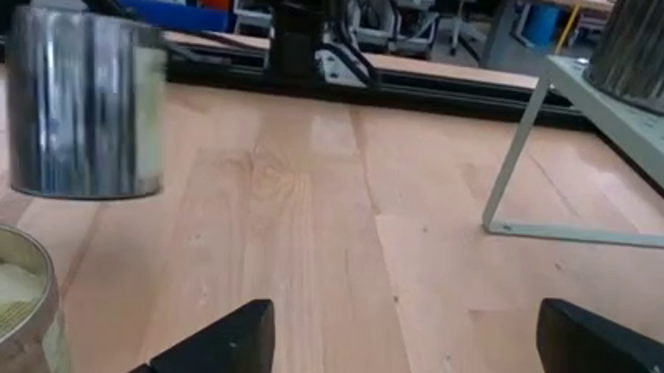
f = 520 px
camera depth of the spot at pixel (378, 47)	84.1 inches
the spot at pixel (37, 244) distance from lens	7.4 inches
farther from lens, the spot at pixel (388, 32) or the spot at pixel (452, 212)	the spot at pixel (388, 32)
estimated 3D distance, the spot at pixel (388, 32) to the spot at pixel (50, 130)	77.2 inches
